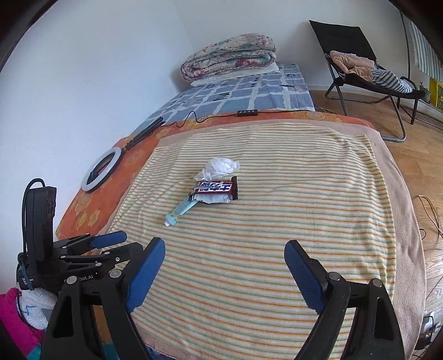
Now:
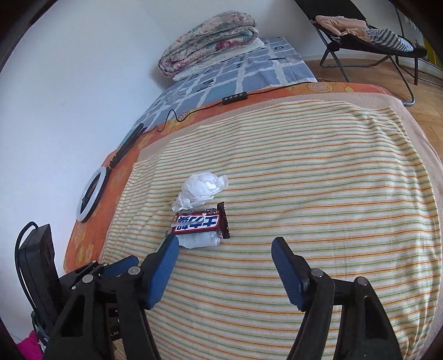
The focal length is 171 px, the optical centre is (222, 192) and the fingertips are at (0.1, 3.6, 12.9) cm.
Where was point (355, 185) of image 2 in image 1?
[324, 178]
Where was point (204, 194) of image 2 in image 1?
[222, 170]
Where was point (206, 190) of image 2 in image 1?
[224, 168]
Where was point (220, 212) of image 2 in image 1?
[233, 182]
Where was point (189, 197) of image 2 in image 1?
[210, 172]
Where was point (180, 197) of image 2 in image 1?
[203, 171]
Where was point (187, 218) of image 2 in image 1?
[208, 184]
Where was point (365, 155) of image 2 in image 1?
[335, 163]
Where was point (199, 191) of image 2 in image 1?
[220, 168]
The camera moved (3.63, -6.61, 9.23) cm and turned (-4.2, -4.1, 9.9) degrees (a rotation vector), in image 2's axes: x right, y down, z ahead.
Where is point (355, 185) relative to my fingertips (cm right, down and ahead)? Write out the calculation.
In image 1: (324, 178)
Lens distortion: too large to triangulate
Estimated depth: about 15.1 cm
Right of the camera: about 15.2 cm
Down from the camera: about -0.8 cm
Offset = (right, down, depth) - fingertips = (15.2, -0.8, 15.1) - (0.1, 3.6, 12.9) = (15.1, -4.4, 2.2) cm
Between the fingers? no
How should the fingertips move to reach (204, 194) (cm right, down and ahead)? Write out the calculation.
In image 1: (222, 170)
Lens distortion: small
With the camera's turn undone = (222, 170) rotated by (4.2, 4.1, -9.9) degrees = (229, 156)
Parallax in y = 156 - 194 = -38 px
Pixels from centre = 156 - 192 = -36 px
Depth = (focal length * move down - pixels from centre * move ahead) / parallax = (171 * (-6.61) - (-36) * 9.23) / (-38) = (-1130.31 - (-332.28)) / (-38) = -798.03 / (-38) = 21.0 cm
Right of the camera = (x - centre x) * depth / focal length = (204 - 222) * 21.0 / 171 = -2.2 cm
Down from the camera = (y - centre y) * depth / focal length = (194 - 192) * 21.0 / 171 = 0.2 cm
Offset = (right, down, depth) - fingertips = (-2.2, 0.2, 21.0) - (0.1, 3.6, 12.9) = (-2.3, -3.4, 8.1) cm
Between the fingers? no
